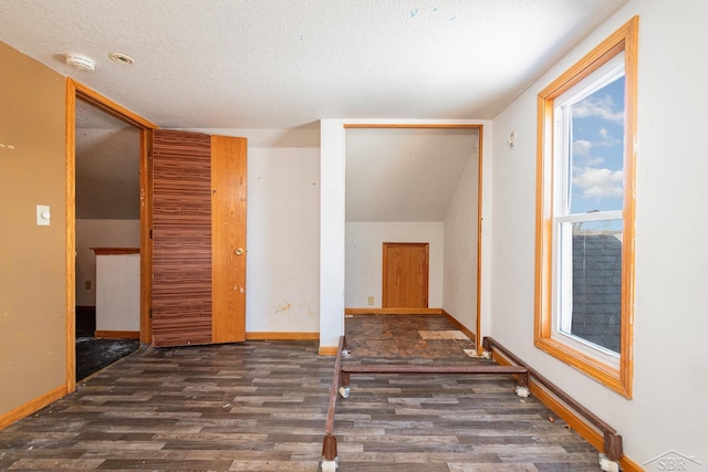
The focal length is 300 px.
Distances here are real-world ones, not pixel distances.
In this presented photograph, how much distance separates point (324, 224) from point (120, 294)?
233cm

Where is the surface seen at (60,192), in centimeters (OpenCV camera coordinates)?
(-198, -29, 206)

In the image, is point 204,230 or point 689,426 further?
point 204,230

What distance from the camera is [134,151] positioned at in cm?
335

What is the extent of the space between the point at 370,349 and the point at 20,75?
319 cm

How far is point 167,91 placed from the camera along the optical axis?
2283 millimetres

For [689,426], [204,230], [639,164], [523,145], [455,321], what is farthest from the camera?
[455,321]

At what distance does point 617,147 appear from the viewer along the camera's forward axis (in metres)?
1.59

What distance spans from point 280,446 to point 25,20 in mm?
2529

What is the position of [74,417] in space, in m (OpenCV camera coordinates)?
(-1.68, 1.09, 1.83)

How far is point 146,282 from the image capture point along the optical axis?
297 cm

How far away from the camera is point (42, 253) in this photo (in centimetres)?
195

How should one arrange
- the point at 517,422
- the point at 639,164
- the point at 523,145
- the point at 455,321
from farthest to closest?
the point at 455,321
the point at 523,145
the point at 517,422
the point at 639,164

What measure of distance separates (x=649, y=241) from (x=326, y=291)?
88.0 inches

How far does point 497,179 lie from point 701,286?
68.9 inches

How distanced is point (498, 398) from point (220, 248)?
8.88 feet

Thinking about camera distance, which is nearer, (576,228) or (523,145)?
(576,228)

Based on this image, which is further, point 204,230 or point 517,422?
point 204,230

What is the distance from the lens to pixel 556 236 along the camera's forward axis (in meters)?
1.99

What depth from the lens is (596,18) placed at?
1.52 metres

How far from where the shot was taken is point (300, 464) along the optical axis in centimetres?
145

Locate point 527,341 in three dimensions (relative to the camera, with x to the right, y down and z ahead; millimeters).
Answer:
(1258, 764, 2213)

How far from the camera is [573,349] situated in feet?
5.97
